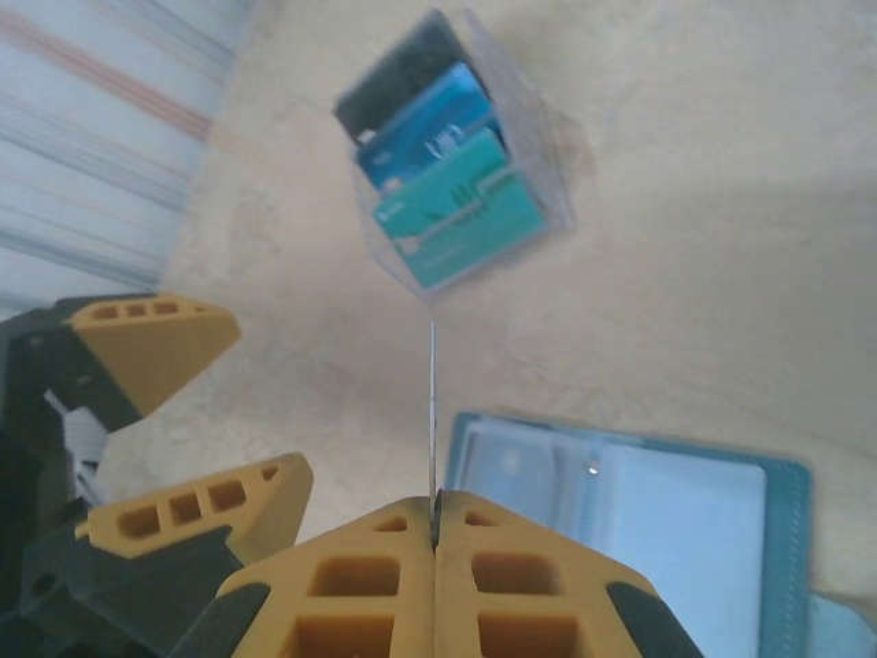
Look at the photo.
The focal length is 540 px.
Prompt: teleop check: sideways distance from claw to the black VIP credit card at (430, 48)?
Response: left 6 millimetres

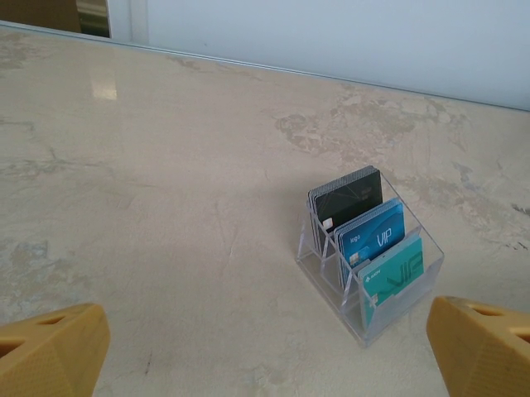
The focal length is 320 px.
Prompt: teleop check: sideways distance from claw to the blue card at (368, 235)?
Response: right 91 millimetres

